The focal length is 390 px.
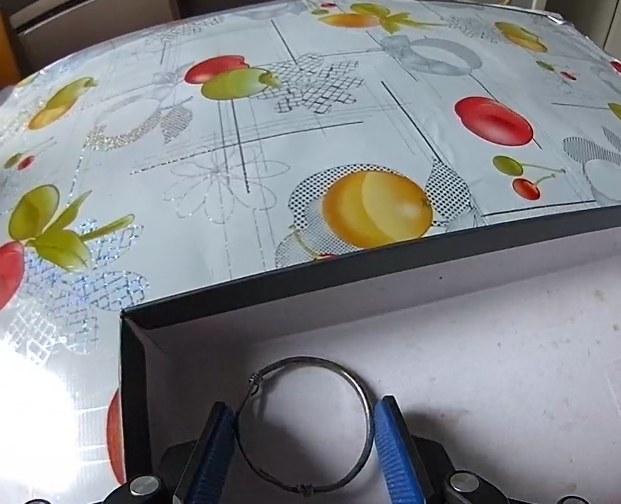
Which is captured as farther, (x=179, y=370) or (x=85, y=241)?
(x=85, y=241)

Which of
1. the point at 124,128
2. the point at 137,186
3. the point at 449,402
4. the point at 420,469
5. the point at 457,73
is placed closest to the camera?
the point at 420,469

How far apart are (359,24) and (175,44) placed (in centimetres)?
18.3

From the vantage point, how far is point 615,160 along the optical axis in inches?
8.36

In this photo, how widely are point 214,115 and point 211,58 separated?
0.342ft

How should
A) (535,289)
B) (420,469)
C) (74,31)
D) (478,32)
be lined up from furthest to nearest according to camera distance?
(74,31), (478,32), (535,289), (420,469)

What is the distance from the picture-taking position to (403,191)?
0.624ft

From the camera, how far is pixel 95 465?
11.6 centimetres

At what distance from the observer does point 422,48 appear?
0.302 m

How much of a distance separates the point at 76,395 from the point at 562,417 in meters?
0.198

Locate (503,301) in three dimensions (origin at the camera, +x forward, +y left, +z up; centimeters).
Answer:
(14.5, -7.9, -1.8)

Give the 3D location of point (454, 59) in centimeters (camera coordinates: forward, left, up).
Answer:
(28.8, -12.1, 17.0)

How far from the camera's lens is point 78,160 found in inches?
9.20

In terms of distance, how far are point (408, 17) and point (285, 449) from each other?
0.420 m

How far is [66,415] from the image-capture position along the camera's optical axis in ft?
0.422

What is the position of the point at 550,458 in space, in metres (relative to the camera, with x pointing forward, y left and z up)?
(0.106, -0.089, -0.071)

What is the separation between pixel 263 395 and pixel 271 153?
5.35 inches

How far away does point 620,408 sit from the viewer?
4.43 inches

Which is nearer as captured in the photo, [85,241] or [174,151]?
[85,241]

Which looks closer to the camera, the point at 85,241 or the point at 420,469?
the point at 420,469

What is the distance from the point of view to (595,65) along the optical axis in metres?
0.326

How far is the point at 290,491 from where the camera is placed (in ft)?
0.353

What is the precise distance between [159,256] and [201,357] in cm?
6.4
